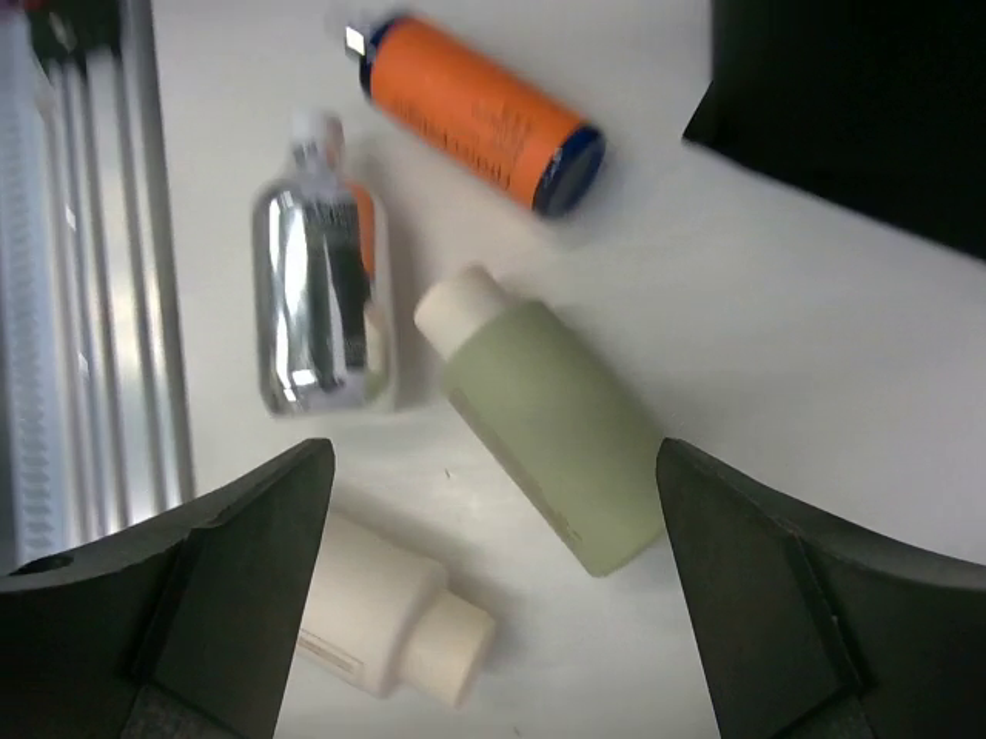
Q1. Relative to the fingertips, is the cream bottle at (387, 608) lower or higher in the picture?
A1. lower

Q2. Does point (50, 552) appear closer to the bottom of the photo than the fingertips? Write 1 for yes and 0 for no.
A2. 1

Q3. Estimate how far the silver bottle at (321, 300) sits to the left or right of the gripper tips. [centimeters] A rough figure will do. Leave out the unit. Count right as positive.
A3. -9

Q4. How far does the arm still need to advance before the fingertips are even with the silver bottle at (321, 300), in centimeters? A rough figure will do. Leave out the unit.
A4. 14

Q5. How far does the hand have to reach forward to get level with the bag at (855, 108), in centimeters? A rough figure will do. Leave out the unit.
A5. 15

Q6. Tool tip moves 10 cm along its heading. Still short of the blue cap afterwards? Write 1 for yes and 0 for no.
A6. 1

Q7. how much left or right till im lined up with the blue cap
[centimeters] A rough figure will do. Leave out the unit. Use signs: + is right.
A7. 4

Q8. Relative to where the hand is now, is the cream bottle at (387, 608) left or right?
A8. left

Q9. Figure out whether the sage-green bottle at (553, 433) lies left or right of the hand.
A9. right

